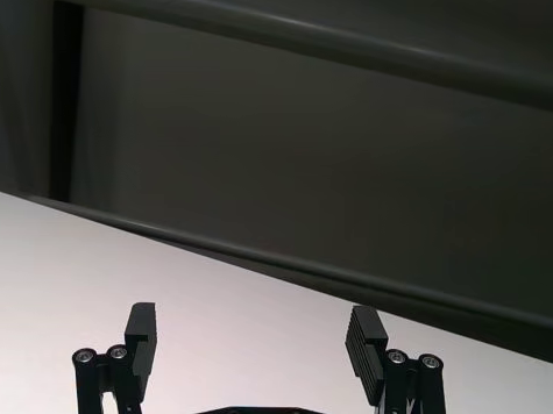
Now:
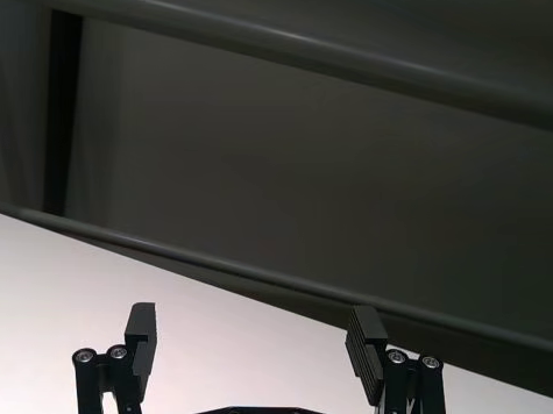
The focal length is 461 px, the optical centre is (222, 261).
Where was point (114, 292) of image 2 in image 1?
[119, 264]
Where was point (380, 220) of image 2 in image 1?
[378, 202]
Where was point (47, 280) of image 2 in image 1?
[56, 253]
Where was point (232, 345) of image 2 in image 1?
[231, 311]
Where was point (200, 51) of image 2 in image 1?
[199, 38]
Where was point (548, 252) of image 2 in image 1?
[544, 231]
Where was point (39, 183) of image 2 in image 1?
[44, 171]
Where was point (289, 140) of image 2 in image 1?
[287, 124]
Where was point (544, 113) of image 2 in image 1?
[534, 90]
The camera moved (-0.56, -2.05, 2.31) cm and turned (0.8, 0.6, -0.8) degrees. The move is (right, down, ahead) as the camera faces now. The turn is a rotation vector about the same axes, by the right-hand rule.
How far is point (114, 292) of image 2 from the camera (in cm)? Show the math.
Match in image 1: (119, 264)
Lens distortion: small
Without the rotation = (119, 264) rotated by (-0.8, -0.6, 0.8) degrees = (114, 269)
Shift in y = 269 - 292 = -23 px
Pixels from centre = 269 - 261 = 8 px
Depth = (focal length * move down - pixels from centre * move ahead) / shift = (461 * (-2.05) - 8 * 2.31) / (-23) = (-945.05 - 18.48) / (-23) = -963.53 / (-23) = 41.9 cm
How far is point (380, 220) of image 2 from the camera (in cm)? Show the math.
Match in image 1: (378, 202)
Lens distortion: small
Without the rotation = (378, 202) rotated by (-0.8, -0.6, 0.8) degrees = (373, 211)
Shift in y = 211 - 220 = -9 px, too small to triangulate
Depth by eye: about 87.1 cm
